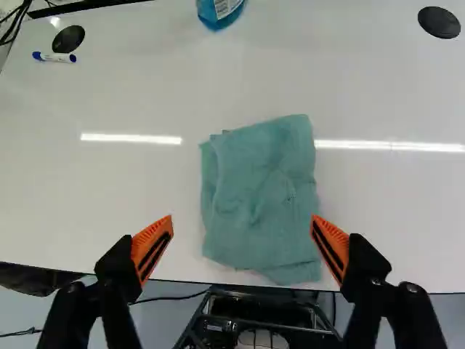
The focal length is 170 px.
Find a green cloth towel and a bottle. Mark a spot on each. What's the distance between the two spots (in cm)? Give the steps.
Green cloth towel: pixel (259, 203), depth ≈ 25.9 cm
Bottle: pixel (216, 14), depth ≈ 33.1 cm
Offset in the image plane ≈ 36.7 cm
Depth offset = 33.1 − 25.9 = 7.2 cm
Straight-line distance = √(offset in the image plane² + depth offset²) = √(36.7² + 7.2²) = 37.4 cm
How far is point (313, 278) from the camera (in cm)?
24.2
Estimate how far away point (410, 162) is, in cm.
27.5
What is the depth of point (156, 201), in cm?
29.6
